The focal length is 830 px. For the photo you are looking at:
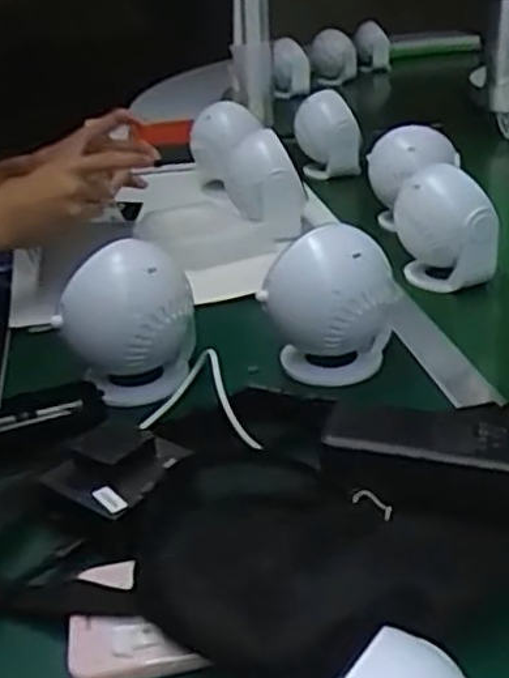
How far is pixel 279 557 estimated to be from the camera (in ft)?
1.576

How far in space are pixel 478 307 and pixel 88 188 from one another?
0.394m

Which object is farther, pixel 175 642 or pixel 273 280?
pixel 273 280

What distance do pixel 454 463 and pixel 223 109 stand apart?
2.363 feet

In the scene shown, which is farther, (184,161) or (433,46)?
(433,46)

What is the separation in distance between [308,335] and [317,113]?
607 mm

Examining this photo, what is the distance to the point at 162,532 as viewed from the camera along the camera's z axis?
0.498 m

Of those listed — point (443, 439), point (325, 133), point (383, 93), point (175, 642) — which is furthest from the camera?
point (383, 93)

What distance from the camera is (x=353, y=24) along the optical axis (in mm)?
1993

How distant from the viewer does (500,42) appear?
51.15 inches

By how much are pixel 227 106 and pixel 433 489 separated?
727mm

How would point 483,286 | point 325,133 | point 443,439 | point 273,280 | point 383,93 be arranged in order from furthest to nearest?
point 383,93
point 325,133
point 483,286
point 273,280
point 443,439

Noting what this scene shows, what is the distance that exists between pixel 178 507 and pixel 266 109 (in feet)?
3.376

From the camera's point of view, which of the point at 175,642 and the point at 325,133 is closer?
the point at 175,642

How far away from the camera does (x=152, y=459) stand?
530 mm

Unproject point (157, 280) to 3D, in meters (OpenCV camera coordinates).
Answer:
(-0.073, -0.045, 0.632)

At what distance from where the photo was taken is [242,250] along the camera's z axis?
0.896 m

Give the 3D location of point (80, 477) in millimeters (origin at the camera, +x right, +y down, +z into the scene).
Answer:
(-107, 85, 529)

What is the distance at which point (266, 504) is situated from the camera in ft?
1.679

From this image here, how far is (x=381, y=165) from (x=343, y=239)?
1.257ft

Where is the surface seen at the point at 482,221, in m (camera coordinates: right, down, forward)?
(0.220, -0.114, 0.780)

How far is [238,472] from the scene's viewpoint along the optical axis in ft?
1.716

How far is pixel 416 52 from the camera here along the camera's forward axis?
2.102 meters
